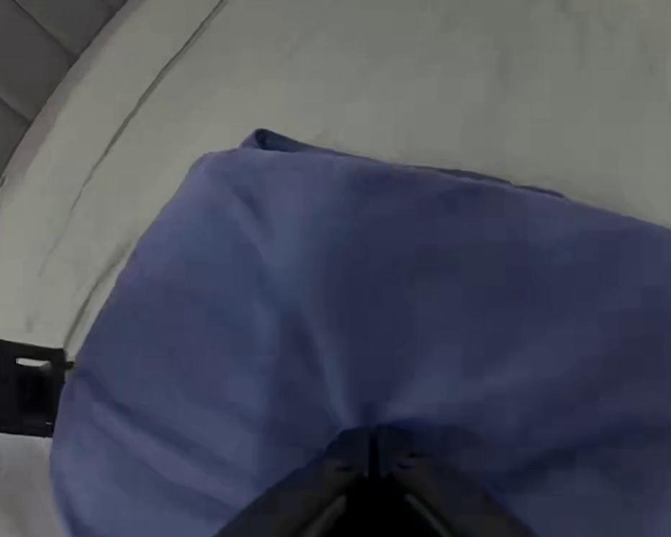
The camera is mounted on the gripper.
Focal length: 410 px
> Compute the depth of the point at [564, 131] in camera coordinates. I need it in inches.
5.7 in
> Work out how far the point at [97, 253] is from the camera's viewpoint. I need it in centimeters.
26.9 cm
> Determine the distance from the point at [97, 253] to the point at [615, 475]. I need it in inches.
12.6 in
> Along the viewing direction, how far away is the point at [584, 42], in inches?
6.1 in
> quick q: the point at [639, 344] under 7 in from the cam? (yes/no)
yes
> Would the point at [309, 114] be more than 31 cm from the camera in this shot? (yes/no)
no
